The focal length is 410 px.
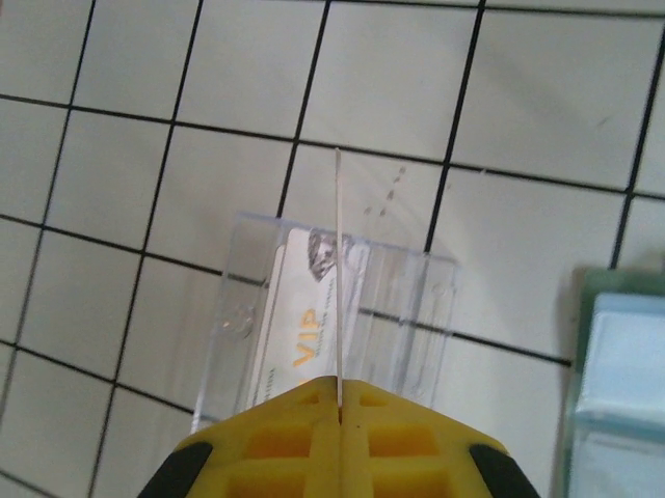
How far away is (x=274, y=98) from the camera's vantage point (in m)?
0.28

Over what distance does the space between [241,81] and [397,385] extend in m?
0.23

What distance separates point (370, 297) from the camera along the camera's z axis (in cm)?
25.7

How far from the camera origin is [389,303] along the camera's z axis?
254 mm

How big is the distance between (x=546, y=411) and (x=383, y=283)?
4.55 inches

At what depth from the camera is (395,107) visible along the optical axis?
26.1 centimetres

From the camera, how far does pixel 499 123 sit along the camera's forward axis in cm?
24.4

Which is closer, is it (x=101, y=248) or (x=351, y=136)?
(x=351, y=136)

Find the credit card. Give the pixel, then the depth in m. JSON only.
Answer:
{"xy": [289, 311], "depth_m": 0.180}

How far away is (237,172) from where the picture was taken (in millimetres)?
287

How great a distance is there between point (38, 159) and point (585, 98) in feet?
1.31

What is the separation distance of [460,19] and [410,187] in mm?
109

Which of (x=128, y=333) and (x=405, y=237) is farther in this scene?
(x=128, y=333)

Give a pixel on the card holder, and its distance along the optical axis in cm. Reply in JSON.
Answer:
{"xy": [624, 384], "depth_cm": 20.7}

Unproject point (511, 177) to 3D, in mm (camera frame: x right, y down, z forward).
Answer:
(107, -43, 241)

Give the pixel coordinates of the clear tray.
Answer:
(416, 311)

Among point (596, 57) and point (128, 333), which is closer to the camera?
point (596, 57)

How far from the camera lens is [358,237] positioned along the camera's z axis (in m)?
0.26

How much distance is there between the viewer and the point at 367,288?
0.847 ft

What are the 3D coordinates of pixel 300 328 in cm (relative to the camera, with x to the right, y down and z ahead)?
(-1.4, 3.5, 18.7)
